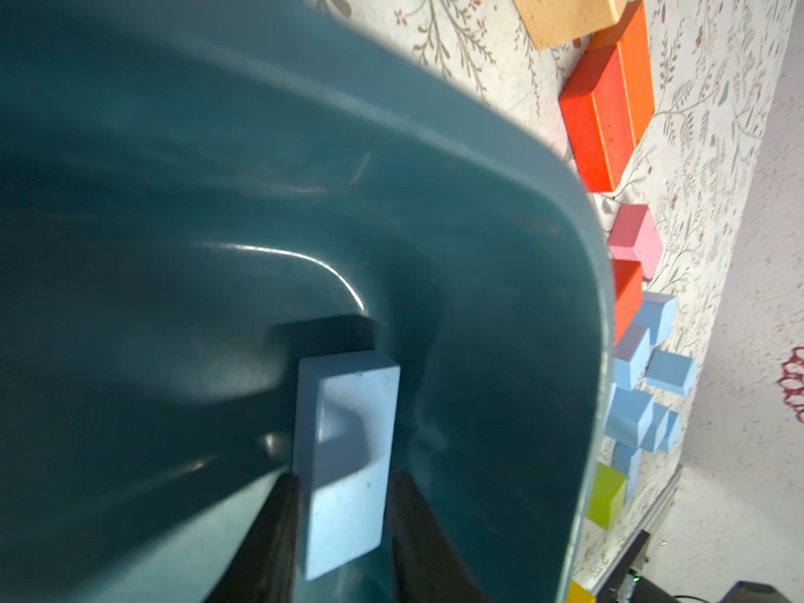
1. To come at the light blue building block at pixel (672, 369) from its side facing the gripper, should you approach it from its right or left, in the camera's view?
left
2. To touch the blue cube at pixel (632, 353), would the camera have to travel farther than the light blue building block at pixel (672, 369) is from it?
no
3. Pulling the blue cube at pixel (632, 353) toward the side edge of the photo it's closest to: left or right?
right
